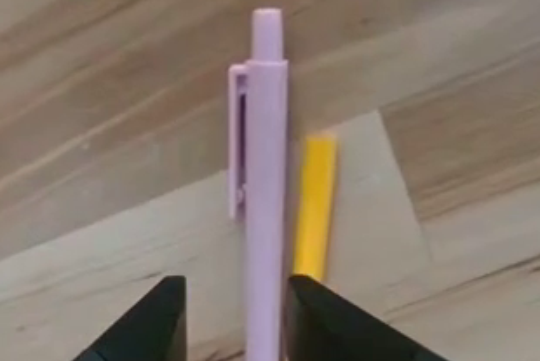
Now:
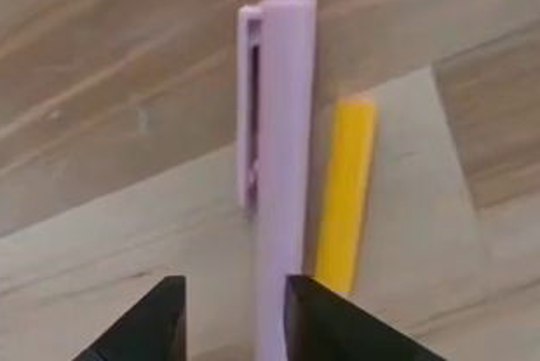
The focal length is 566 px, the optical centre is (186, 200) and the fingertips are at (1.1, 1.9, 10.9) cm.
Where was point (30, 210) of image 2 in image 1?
[63, 222]
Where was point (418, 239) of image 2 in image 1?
[375, 245]
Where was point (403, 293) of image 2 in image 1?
[366, 289]
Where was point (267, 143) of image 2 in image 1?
[252, 170]
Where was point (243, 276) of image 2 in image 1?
[235, 275]
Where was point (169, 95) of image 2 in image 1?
[175, 131]
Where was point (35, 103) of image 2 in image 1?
[70, 137]
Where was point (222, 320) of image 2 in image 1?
[218, 313]
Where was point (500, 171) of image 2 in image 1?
[437, 191]
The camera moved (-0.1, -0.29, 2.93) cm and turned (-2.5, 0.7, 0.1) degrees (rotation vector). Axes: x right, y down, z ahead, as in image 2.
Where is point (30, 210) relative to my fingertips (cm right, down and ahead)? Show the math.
Same point in image 1: (63, 222)
Lens distortion: small
With the camera's turn undone = (63, 222) rotated by (2.5, -0.7, -0.1) degrees = (56, 198)
Parallax in x = 56 - 30 = 26 px
Pixels from centre = 56 - 186 = -130 px
Depth = (focal length * move right - pixels from centre * move ahead) / parallax = (566 * (-0.1) - (-130) * 2.93) / 26 = (-56.6 - (-380.9)) / 26 = 324.3 / 26 = 12.5 cm
Right of the camera = (x - centre x) * depth / focal length = (30 - 186) * 12.5 / 566 = -3.4 cm
Down from the camera = (y - centre y) * depth / focal length = (210 - 200) * 12.5 / 566 = 0.2 cm
From the fingertips = (right, down, depth) - fingertips = (-3.4, 0.2, 12.5) - (1.1, 1.9, 10.9) = (-4.5, -1.7, 1.6) cm
Would closing now pinch that exact spot? no
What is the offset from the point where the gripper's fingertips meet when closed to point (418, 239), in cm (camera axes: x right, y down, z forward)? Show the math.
Same point in image 1: (375, 245)
Lens distortion: small
With the camera's turn undone = (375, 245) rotated by (2.5, -0.7, -0.1) degrees = (367, 220)
Parallax in x = 367 - 418 = -51 px
Pixels from centre = 367 - 186 = 181 px
Depth = (focal length * move right - pixels from centre * move ahead) / parallax = (566 * (-0.1) - 181 * 2.93) / (-51) = (-56.6 - 530.33) / (-51) = -586.93 / (-51) = 11.5 cm
Right of the camera = (x - centre x) * depth / focal length = (418 - 186) * 11.5 / 566 = 4.7 cm
Down from the camera = (y - centre y) * depth / focal length = (239 - 200) * 11.5 / 566 = 0.8 cm
From the fingertips = (right, down, depth) - fingertips = (4.7, 0.8, 11.5) - (1.1, 1.9, 10.9) = (3.6, -1.1, 0.6) cm
Would closing now pinch that exact spot? maybe
